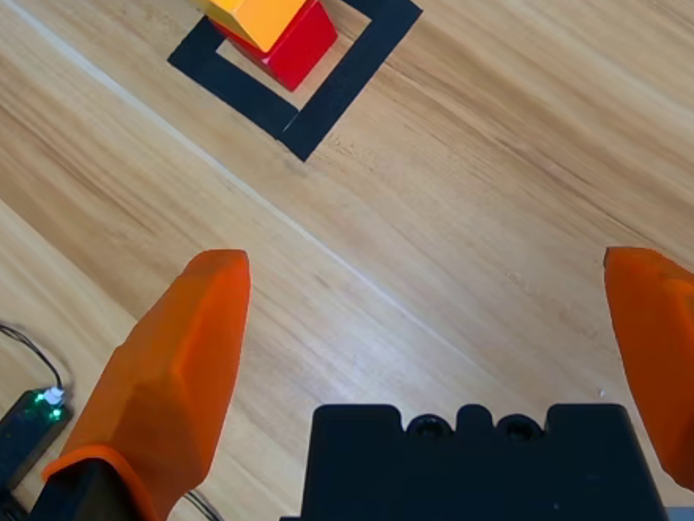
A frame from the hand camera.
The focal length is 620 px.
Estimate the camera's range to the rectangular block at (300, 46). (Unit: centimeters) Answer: 30.4 centimeters.
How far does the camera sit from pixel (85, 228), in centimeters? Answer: 34.9 centimeters.
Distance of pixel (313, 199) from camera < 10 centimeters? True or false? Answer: False.
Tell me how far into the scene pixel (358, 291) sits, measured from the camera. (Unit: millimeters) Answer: 312 millimeters.
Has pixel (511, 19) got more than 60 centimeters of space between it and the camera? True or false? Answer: False.
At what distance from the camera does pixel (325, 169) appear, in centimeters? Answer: 32.3 centimeters.
